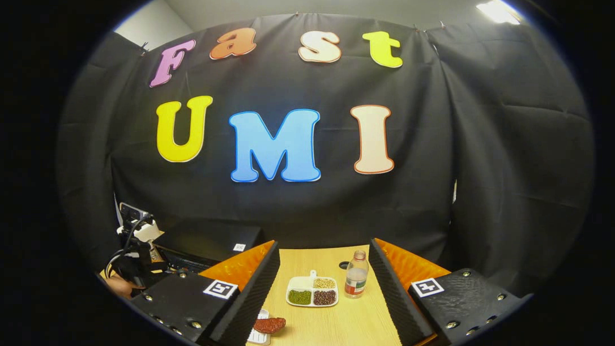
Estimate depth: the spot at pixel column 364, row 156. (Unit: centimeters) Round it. Depth: 64 centimeters.
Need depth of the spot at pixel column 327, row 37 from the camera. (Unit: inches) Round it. Its depth is about 22 inches.
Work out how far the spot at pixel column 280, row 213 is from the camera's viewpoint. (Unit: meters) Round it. 0.69 meters from the camera.
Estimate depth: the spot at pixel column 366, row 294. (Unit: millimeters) The camera is 413 millimeters from the spot at pixel column 366, row 294.
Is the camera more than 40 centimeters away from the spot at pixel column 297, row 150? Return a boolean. True
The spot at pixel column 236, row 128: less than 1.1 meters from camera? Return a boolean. True
